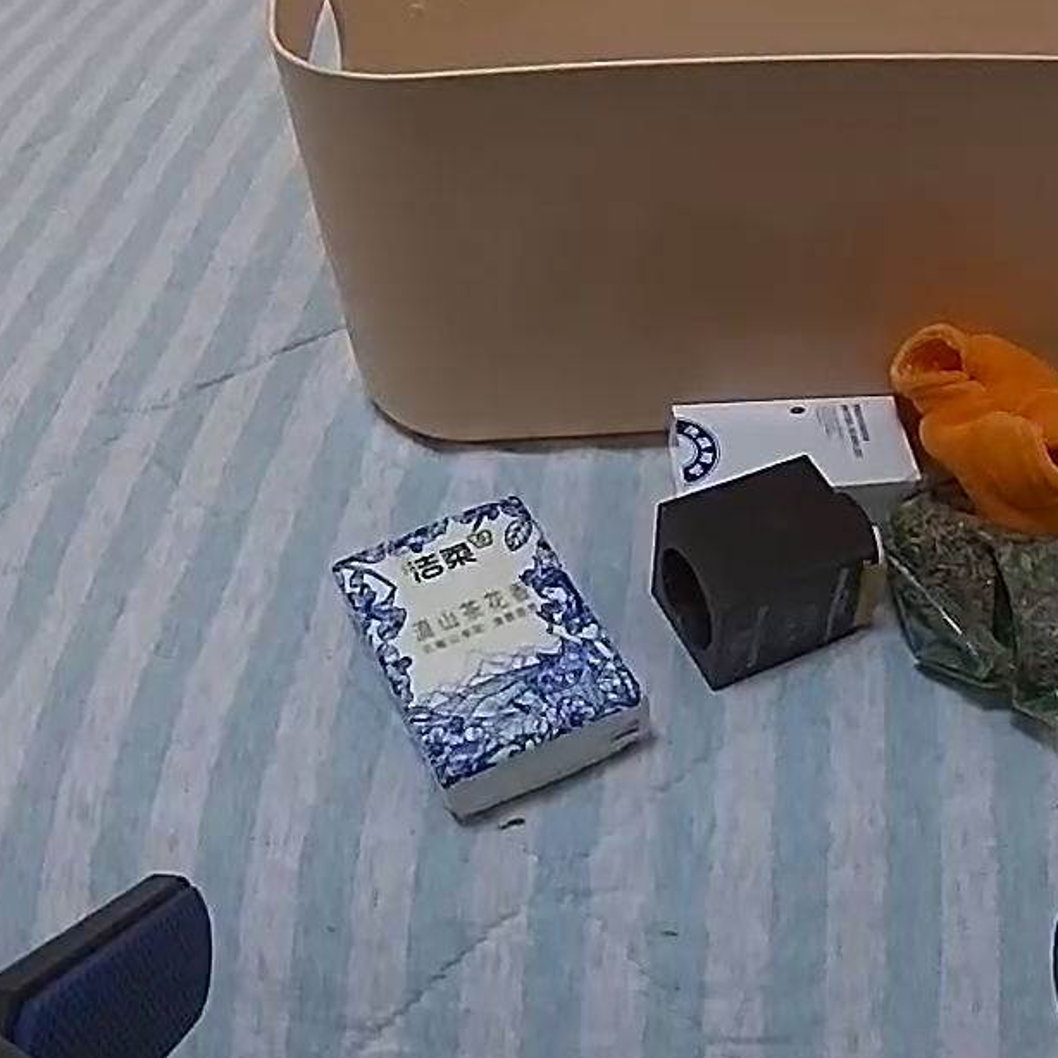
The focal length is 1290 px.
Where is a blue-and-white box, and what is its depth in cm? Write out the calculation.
Location: (491, 657)
Edges: (395, 698), (588, 603)
Size in the image = sqrt((588 - 395)^2 + (698 - 603)^2) = 215 px
Actual size ≈ 4.7 cm
Depth = focal length * actual size / size in the image = 1290 * 4.7 / 215 = 28.2 cm
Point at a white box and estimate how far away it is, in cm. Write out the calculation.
Location: (793, 441)
Edges: (669, 463), (912, 451)
Size in the image = sqrt((912 - 669)^2 + (463 - 451)^2) = 243 px
Actual size ≈ 6.1 cm
Depth = focal length * actual size / size in the image = 1290 * 6.1 / 243 = 32.4 cm
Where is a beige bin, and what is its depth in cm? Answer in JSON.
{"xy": [810, 217], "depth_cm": 28.7}
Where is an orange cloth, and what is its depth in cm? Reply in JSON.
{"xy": [991, 428], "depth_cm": 28.9}
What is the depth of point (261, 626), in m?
0.30
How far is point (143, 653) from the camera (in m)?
0.29
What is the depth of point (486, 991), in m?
0.25
